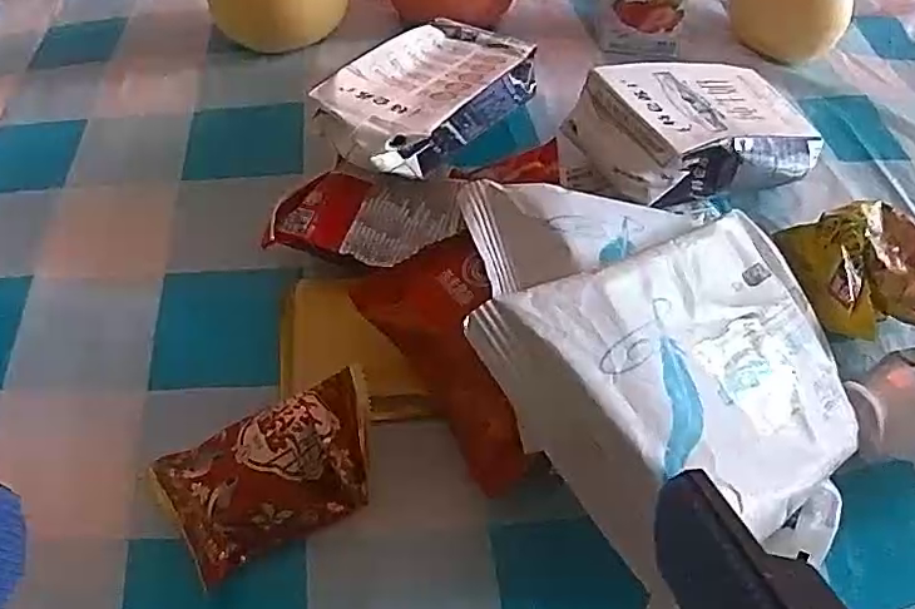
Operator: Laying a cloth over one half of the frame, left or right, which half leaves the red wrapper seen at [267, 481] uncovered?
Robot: right
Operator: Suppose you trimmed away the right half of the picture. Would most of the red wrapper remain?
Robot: yes
